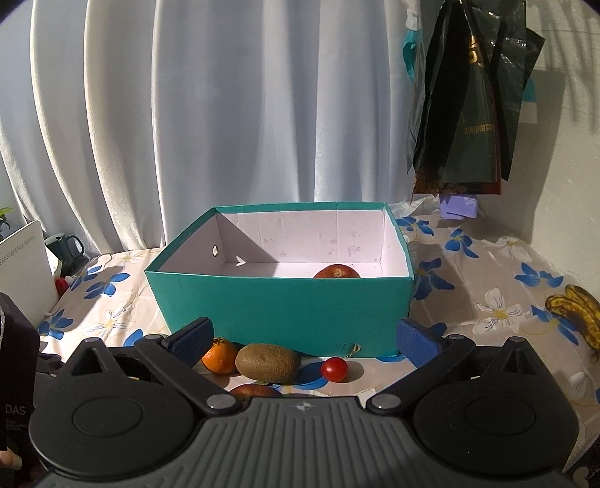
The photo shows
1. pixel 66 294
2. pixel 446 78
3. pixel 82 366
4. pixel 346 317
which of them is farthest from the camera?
pixel 66 294

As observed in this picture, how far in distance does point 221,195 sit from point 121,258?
0.910 ft

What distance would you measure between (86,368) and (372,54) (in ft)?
2.058

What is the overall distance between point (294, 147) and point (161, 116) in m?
0.279

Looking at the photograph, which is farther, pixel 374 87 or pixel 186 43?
pixel 374 87

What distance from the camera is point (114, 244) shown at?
0.567 m

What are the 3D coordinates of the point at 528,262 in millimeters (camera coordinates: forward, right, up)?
(400, 421, -17)

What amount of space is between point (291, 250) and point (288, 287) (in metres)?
0.219

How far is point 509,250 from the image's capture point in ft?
1.463

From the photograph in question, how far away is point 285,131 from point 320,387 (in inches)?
18.57

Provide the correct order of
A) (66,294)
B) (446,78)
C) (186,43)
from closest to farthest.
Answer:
1. (446,78)
2. (186,43)
3. (66,294)

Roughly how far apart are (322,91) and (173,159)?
0.328m

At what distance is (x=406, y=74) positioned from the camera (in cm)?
47.9

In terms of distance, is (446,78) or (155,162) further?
(155,162)

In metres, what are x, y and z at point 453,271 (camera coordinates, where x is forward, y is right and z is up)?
(0.408, 0.243, -0.030)

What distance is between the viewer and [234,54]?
434 millimetres

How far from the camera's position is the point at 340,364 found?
0.262 metres

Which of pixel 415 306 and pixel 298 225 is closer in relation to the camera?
pixel 415 306

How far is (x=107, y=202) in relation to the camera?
19.50 inches

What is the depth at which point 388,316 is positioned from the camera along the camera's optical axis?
25.6 centimetres

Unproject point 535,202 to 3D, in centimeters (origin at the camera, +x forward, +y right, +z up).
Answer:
(41.7, 47.0, 10.1)

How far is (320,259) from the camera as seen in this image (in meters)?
0.467

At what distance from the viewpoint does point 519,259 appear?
1.362ft
